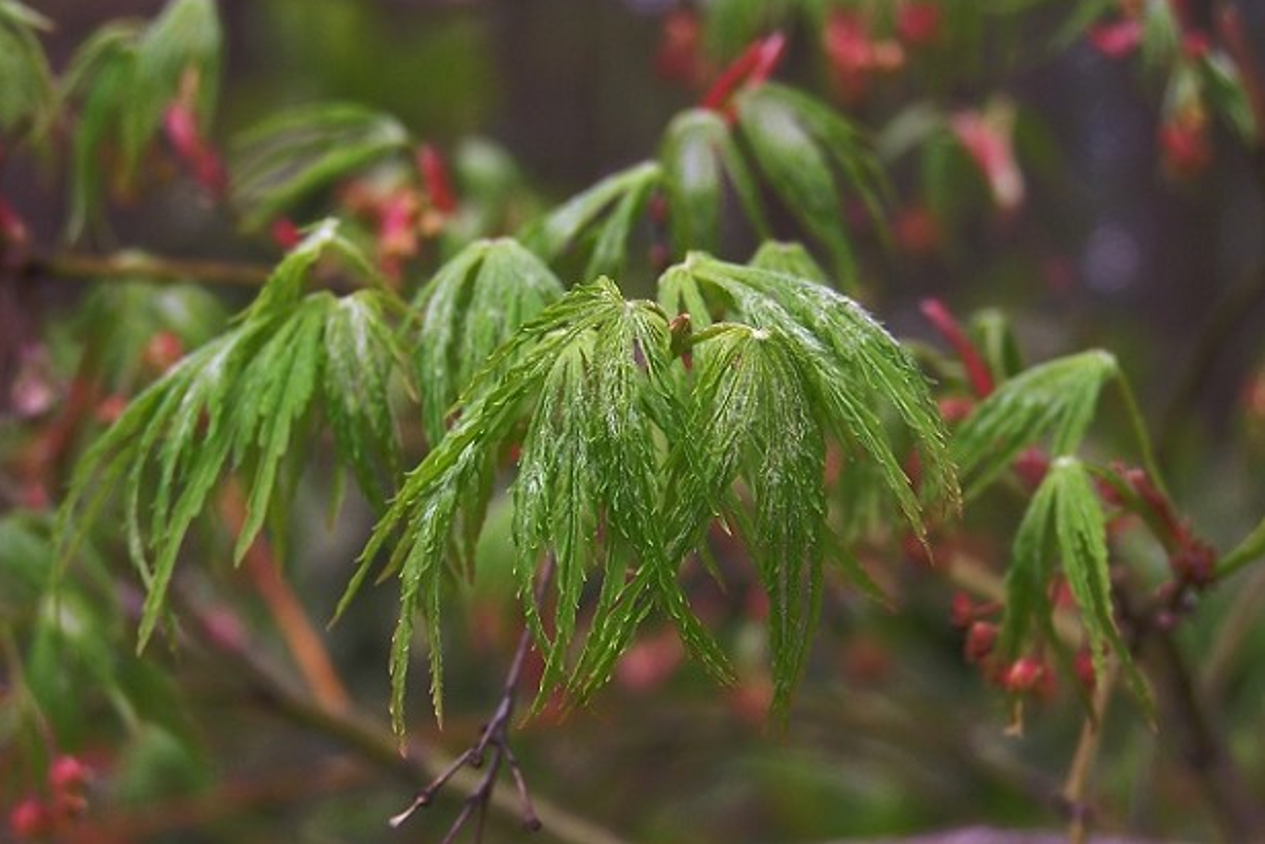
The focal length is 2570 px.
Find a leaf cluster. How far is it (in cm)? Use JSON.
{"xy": [662, 463], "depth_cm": 34.0}
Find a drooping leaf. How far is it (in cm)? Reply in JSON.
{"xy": [557, 481], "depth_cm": 32.4}
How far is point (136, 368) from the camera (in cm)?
47.4
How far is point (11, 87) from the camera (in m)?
0.470
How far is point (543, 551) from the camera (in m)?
0.331
